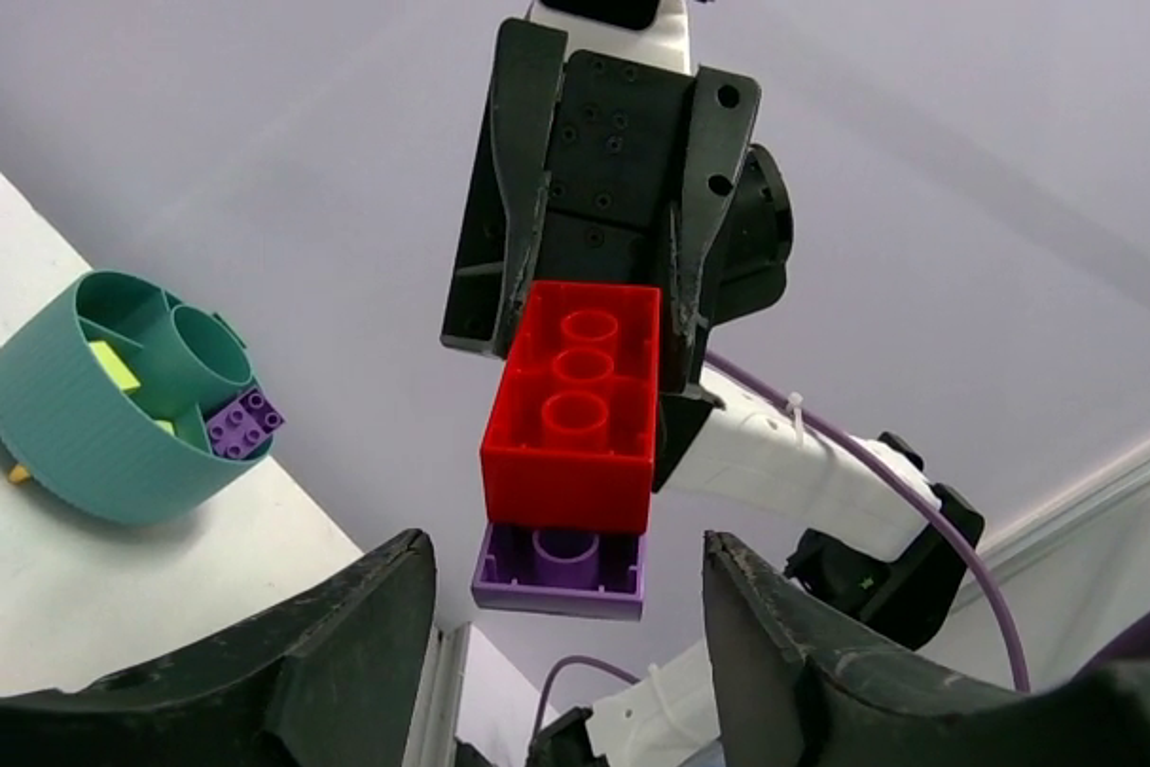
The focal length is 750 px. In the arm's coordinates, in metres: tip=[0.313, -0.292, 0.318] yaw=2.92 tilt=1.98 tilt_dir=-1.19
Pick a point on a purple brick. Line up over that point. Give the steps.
Purple brick: pixel (559, 569)
Where the gripper would land: (565, 545)
Gap right in the picture ≈ 0.001 m
Gap up in the picture ≈ -0.009 m
Picture right, in the arm's axes = (cos(yaw), sin(yaw)) = (cos(2.92), sin(2.92)) = (-0.976, 0.220)
Picture up, in the arm's axes = (-sin(yaw), cos(yaw)) = (-0.220, -0.976)
Move = gap right × picture right + gap up × picture up = 0.001 × (-0.976, 0.220) + (-0.009) × (-0.220, -0.976) = (0.001, 0.009) m
Goal = tip + move = (0.313, -0.292) + (0.001, 0.009) = (0.314, -0.283) m
Distance to move = √(0.001² + 0.009²) = 0.009 m
Lined up already (within 0.02 m)? 0.009 < 0.02, so yes
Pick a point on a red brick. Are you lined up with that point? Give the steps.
Red brick: pixel (573, 408)
Where the gripper would land: (565, 545)
Gap right in the picture ≈ -0.021 m
Gap up in the picture ≈ 0.000 m
Picture right, in the arm's axes = (cos(yaw), sin(yaw)) = (cos(2.92), sin(2.92)) = (-0.976, 0.220)
Picture up, in the arm's axes = (-sin(yaw), cos(yaw)) = (-0.220, -0.976)
Move = gap right × picture right + gap up × picture up = -0.021 × (-0.976, 0.220) + 0.000 × (-0.220, -0.976) = (0.020, -0.005) m
Goal = tip + move = (0.313, -0.292) + (0.020, -0.005) = (0.333, -0.297) m
Distance to move = √(0.020² + (-0.005)²) = 0.021 m
Lined up (within 0.02 m)? 0.021 ≥ 0.02, so no
